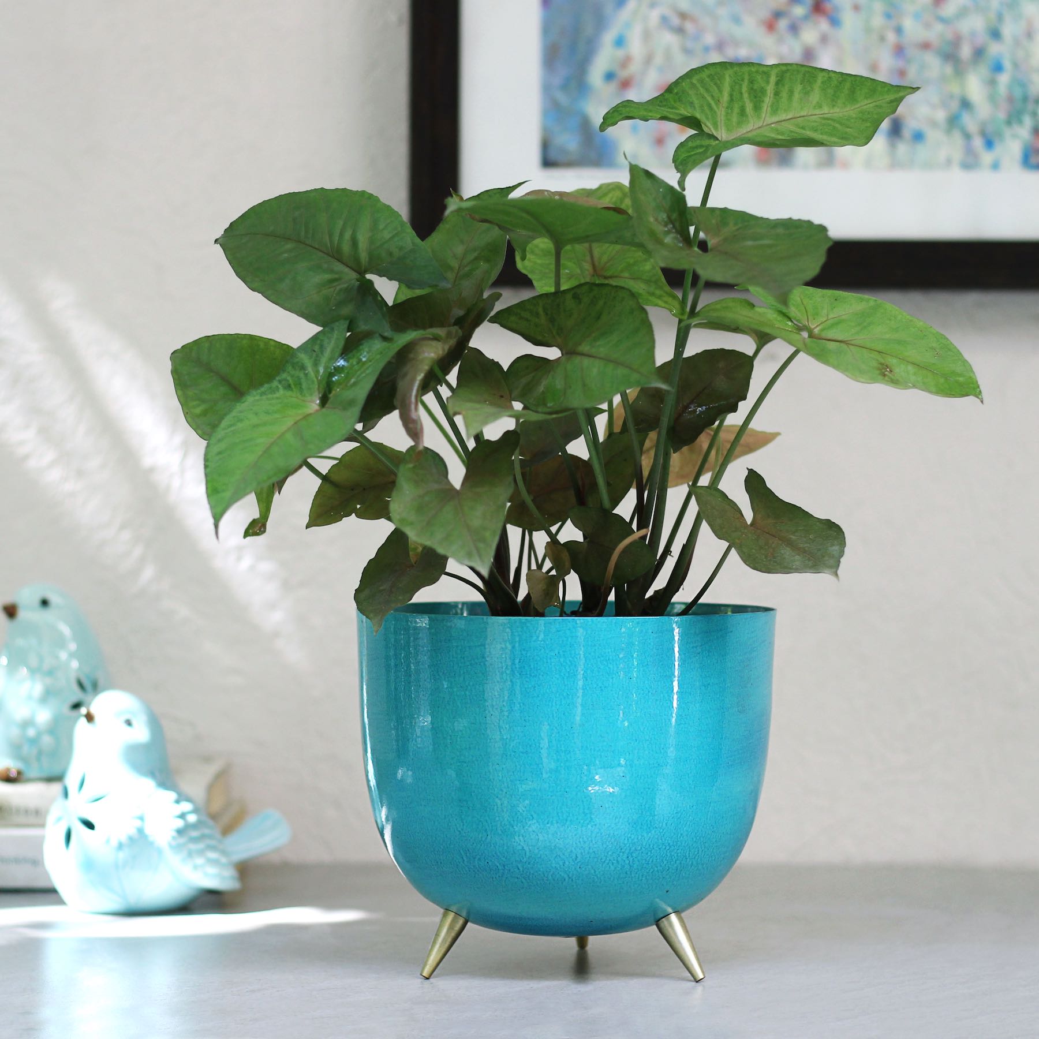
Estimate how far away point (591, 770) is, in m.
1.640
